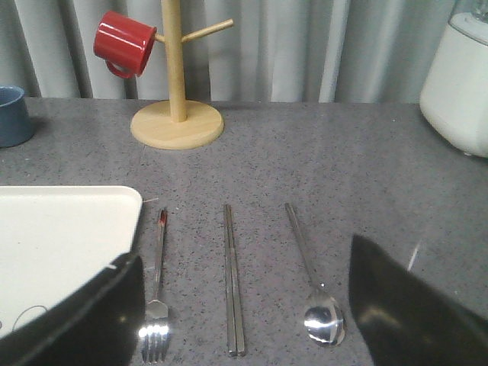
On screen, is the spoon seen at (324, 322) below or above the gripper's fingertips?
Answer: below
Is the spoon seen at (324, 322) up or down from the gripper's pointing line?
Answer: down
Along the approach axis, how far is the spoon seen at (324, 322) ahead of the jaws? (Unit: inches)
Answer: 6.9 inches
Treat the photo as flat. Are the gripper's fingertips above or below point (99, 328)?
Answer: above
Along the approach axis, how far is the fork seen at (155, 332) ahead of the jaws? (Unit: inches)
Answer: 6.3 inches
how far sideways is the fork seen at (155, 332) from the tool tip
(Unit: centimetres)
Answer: 7.9 centimetres left
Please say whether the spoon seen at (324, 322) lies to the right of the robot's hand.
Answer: yes
